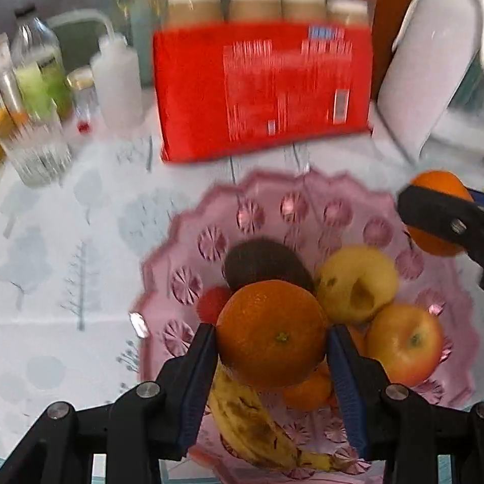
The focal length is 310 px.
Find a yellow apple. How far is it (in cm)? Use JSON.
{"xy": [358, 282], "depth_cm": 23.9}
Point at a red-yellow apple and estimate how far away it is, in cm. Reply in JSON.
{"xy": [406, 343], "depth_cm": 20.2}
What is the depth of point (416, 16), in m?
0.301
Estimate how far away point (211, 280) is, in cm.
25.3
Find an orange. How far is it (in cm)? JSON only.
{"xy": [272, 333], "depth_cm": 11.1}
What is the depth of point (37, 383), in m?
0.206
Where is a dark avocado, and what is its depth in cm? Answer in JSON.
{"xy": [264, 265], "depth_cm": 23.0}
